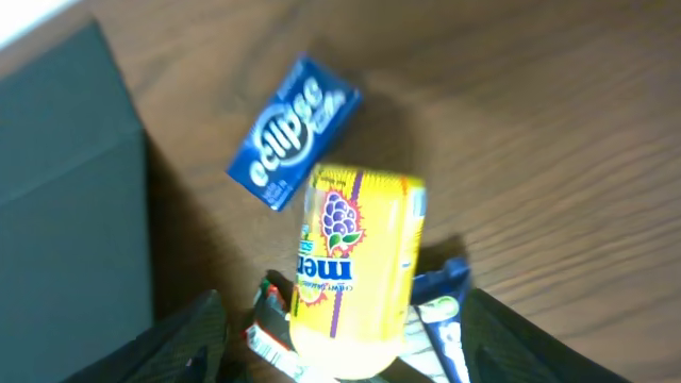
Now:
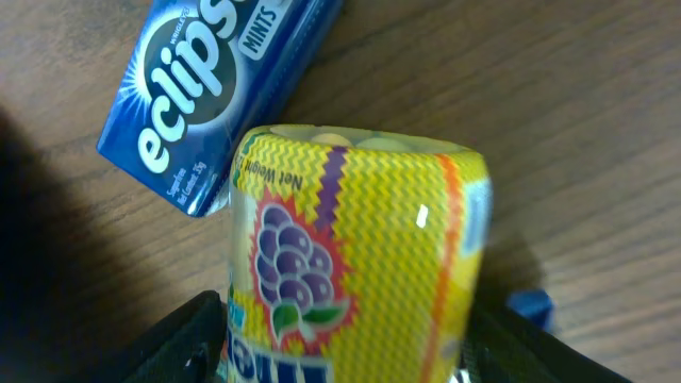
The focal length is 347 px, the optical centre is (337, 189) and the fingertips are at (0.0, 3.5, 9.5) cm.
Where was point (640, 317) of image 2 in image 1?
[519, 281]
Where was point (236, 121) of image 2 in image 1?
[305, 162]
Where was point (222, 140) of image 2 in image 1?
[297, 171]
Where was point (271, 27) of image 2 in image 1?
[327, 119]
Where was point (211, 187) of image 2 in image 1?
[287, 195]
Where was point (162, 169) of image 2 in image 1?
[263, 184]
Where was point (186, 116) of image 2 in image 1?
[280, 158]
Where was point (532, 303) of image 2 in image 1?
[459, 268]
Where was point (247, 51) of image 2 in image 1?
[315, 129]
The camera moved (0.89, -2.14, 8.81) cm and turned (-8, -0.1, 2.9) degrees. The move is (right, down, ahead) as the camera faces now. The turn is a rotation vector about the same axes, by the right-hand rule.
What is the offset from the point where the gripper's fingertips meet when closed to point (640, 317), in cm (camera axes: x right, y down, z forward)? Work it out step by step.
Same point in image 1: (519, 281)
Lens distortion: small
Corrected for the turn = (519, 281) rotated by (8, 0.1, -2.9) degrees = (518, 222)
Shift in x = 518 - 640 = -122 px
Pixels from centre = 518 - 337 = 181 px
Depth = (focal length * move right - pixels from centre * move ahead) / shift = (347 * 0.89 - 181 * 8.81) / (-122) = (308.83 - 1594.61) / (-122) = -1285.78 / (-122) = 10.5 cm
Right of the camera = (x - centre x) * depth / focal length = (640 - 337) * 10.5 / 347 = 9.2 cm
Down from the camera = (y - centre y) * depth / focal length = (317 - 189) * 10.5 / 347 = 3.9 cm
From the fingertips = (right, down, depth) - fingertips = (9.2, 3.9, 10.5) - (0.0, 3.5, 9.5) = (9.2, 0.4, 1.0) cm
Is that point where the fingertips would close? no
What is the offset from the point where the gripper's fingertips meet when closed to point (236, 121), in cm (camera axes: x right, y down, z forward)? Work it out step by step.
Same point in image 1: (305, 162)
Lens distortion: small
Corrected for the turn = (305, 162) rotated by (8, 0.1, -2.9) degrees = (302, 114)
Shift in x = 302 - 236 = 66 px
Pixels from centre = 302 - 337 = -35 px
Depth = (focal length * move right - pixels from centre * move ahead) / shift = (347 * 0.89 - (-35) * 8.81) / 66 = (308.83 - (-308.35)) / 66 = 617.18 / 66 = 9.4 cm
Right of the camera = (x - centre x) * depth / focal length = (236 - 337) * 9.4 / 347 = -2.7 cm
Down from the camera = (y - centre y) * depth / focal length = (121 - 189) * 9.4 / 347 = -1.8 cm
From the fingertips = (right, down, depth) - fingertips = (-2.7, -1.8, 9.4) - (0.0, 3.5, 9.5) = (-2.7, -5.3, -0.1) cm
Is that point where the fingertips would close? no
